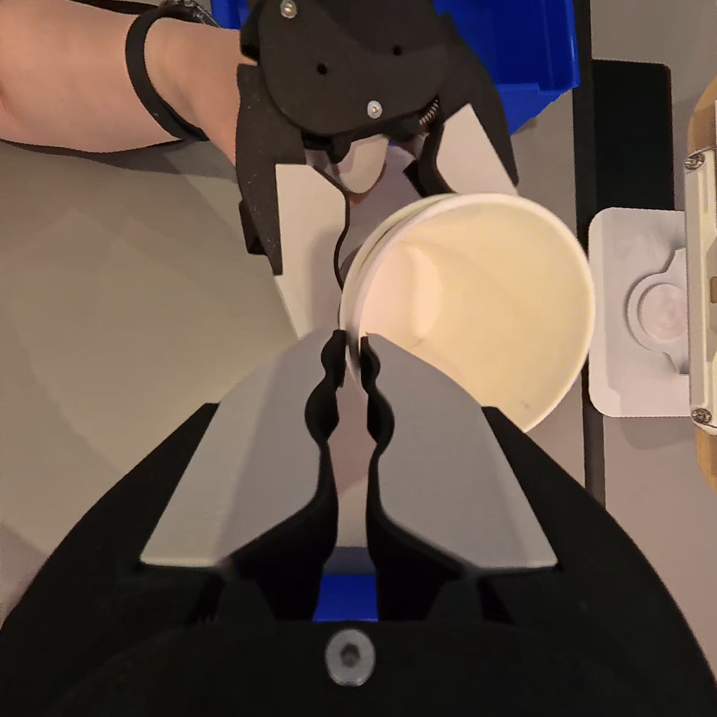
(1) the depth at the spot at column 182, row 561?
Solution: ~61 mm
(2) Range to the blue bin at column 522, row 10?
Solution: ~400 mm
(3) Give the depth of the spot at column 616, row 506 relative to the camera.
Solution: ~449 mm
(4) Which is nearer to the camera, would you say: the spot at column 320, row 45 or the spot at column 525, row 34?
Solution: the spot at column 320, row 45
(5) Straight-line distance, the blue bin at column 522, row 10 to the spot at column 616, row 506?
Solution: ~506 mm
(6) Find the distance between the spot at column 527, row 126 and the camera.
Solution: ~451 mm
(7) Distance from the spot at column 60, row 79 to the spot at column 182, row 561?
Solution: ~351 mm
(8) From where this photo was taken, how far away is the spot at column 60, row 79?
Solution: ~279 mm
